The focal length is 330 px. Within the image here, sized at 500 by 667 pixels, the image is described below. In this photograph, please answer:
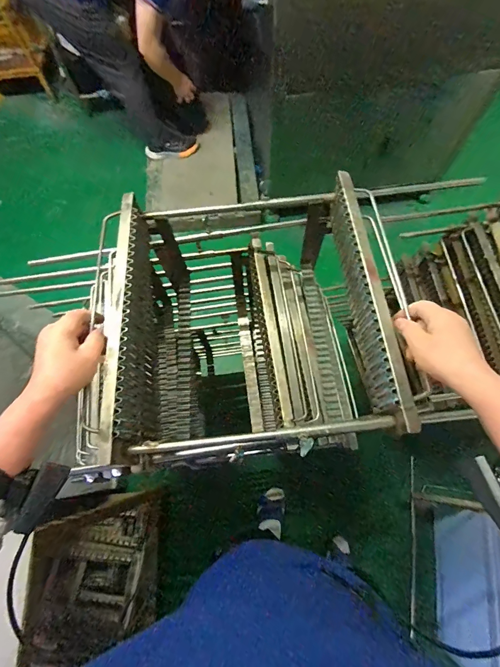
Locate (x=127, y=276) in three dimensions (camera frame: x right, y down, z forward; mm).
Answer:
(-182, -84, 487)

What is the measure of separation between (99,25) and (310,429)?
2.341 meters

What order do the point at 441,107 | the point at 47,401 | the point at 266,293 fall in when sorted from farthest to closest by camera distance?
the point at 441,107
the point at 266,293
the point at 47,401

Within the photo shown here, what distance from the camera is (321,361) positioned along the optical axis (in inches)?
26.64

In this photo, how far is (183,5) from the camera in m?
1.505

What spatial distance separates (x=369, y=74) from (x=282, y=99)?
322 mm

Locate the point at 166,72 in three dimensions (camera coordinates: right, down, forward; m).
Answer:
(-0.425, -1.327, 1.670)

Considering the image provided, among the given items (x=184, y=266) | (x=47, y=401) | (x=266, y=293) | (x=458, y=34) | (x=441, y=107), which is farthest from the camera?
(x=441, y=107)

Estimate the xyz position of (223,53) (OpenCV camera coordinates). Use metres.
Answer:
(-0.138, -1.445, 1.697)

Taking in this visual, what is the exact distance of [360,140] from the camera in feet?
4.553

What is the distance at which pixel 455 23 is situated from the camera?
1.143 meters

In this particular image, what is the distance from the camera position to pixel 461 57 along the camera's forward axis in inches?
47.93

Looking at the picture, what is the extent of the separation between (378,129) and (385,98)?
11.0cm

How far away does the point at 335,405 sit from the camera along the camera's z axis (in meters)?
0.645

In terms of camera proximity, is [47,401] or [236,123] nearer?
[47,401]

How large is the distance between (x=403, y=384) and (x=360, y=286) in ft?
0.503

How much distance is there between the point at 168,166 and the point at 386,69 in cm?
124.6

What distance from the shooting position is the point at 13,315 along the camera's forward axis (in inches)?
32.09

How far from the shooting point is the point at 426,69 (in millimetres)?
1235

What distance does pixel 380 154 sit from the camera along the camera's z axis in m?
1.430

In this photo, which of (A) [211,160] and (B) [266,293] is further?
(A) [211,160]

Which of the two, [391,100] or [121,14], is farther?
[121,14]

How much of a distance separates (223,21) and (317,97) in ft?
2.649
